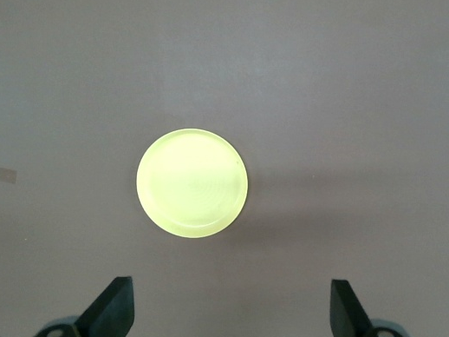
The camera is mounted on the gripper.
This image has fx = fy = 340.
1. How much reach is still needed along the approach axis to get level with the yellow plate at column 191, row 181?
The yellow plate at column 191, row 181: 41.0 cm.
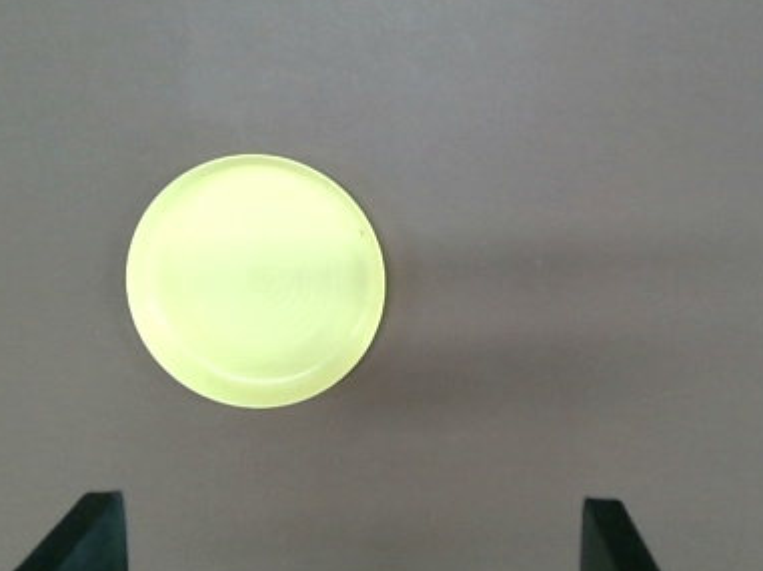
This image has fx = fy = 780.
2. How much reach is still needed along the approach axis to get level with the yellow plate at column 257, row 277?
The yellow plate at column 257, row 277: 40.4 cm.
